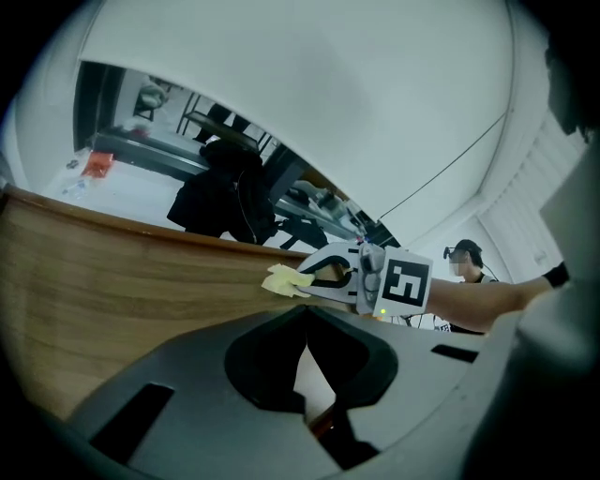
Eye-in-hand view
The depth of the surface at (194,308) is 121 millimeters.
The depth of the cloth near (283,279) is 199 millimeters.
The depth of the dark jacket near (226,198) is 466 millimeters.
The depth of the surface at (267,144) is 1020 millimeters.
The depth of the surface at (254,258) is 209 millimeters.
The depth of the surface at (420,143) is 537 millimeters.
